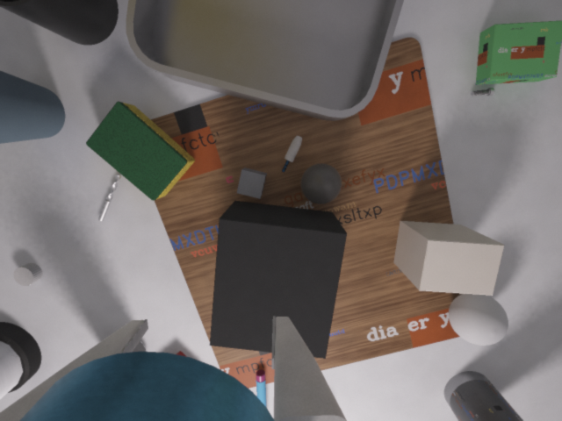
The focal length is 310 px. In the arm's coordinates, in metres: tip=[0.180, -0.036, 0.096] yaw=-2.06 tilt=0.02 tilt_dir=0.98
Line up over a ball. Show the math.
Ball: at (478, 318)
Spot straight below the gripper: (240, 250)
Gap right in the picture ≈ 0.241 m
Gap up in the picture ≈ -0.093 m
Picture right, in the arm's axes = (cos(yaw), sin(yaw)) = (cos(-2.06), sin(-2.06)) = (-0.470, -0.883)
Picture up, in the arm's axes = (-sin(yaw), cos(yaw)) = (0.883, -0.470)
Move = gap right × picture right + gap up × picture up = 0.241 × (-0.470, -0.883) + (-0.093) × (0.883, -0.470) = (-0.195, -0.169) m
Target = tip + move = (0.180, -0.036) + (-0.195, -0.169) = (-0.015, -0.205) m
Length of the move = √((-0.195)² + (-0.169)²) = 0.258 m
Lined up before moving (within 0.02 m)? 0.258 ≥ 0.02, so no
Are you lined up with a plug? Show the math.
Plug: at (292, 151)
Spot straight below the gripper: (240, 250)
Gap right in the picture ≈ 0.049 m
Gap up in the picture ≈ 0.084 m
Picture right, in the arm's axes = (cos(yaw), sin(yaw)) = (cos(-2.06), sin(-2.06)) = (-0.470, -0.883)
Picture up, in the arm's axes = (-sin(yaw), cos(yaw)) = (0.883, -0.470)
Move = gap right × picture right + gap up × picture up = 0.049 × (-0.470, -0.883) + 0.084 × (0.883, -0.470) = (0.051, -0.083) m
Target = tip + move = (0.180, -0.036) + (0.051, -0.083) = (0.231, -0.119) m
Length of the move = √(0.051² + (-0.083)²) = 0.097 m
Lined up (within 0.02 m)? 0.097 ≥ 0.02, so no
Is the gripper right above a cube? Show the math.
Cube: at (251, 182)
Spot straight below the gripper: (240, 250)
Gap right in the picture ≈ 0.006 m
Gap up in the picture ≈ 0.053 m
Picture right, in the arm's axes = (cos(yaw), sin(yaw)) = (cos(-2.06), sin(-2.06)) = (-0.470, -0.883)
Picture up, in the arm's axes = (-sin(yaw), cos(yaw)) = (0.883, -0.470)
Move = gap right × picture right + gap up × picture up = 0.006 × (-0.470, -0.883) + 0.053 × (0.883, -0.470) = (0.044, -0.030) m
Target = tip + move = (0.180, -0.036) + (0.044, -0.030) = (0.224, -0.066) m
Length of the move = √(0.044² + (-0.030)²) = 0.053 m
Lined up (within 0.02 m)? 0.053 ≥ 0.02, so no
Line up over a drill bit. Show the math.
Drill bit: at (109, 198)
Spot straight below the gripper: (240, 250)
Gap right in the picture ≈ -0.161 m
Gap up in the picture ≈ 0.036 m
Picture right, in the arm's axes = (cos(yaw), sin(yaw)) = (cos(-2.06), sin(-2.06)) = (-0.470, -0.883)
Picture up, in the arm's axes = (-sin(yaw), cos(yaw)) = (0.883, -0.470)
Move = gap right × picture right + gap up × picture up = -0.161 × (-0.470, -0.883) + 0.036 × (0.883, -0.470) = (0.107, 0.125) m
Target = tip + move = (0.180, -0.036) + (0.107, 0.125) = (0.287, 0.089) m
Length of the move = √(0.107² + 0.125²) = 0.165 m
Lined up before moving (within 0.02 m)? 0.165 ≥ 0.02, so no
